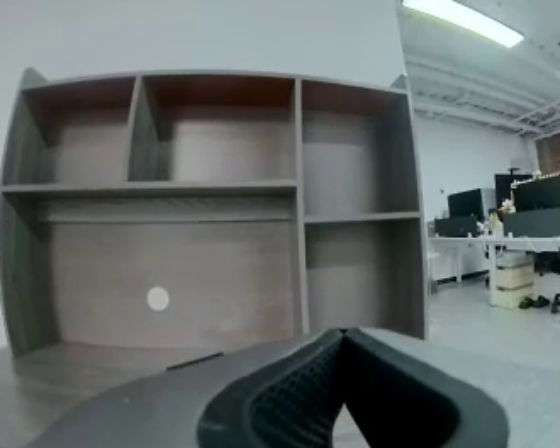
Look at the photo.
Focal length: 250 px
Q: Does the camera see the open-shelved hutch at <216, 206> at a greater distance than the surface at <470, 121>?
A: No.
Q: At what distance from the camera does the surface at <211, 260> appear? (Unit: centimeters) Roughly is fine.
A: 58 centimeters.
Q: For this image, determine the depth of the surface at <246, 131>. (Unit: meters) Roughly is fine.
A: 0.59 meters.
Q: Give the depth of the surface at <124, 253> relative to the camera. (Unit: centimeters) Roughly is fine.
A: 56 centimeters.
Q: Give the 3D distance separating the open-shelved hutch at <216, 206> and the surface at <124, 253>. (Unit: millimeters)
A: 235 millimeters.
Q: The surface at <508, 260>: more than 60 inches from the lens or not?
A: Yes.
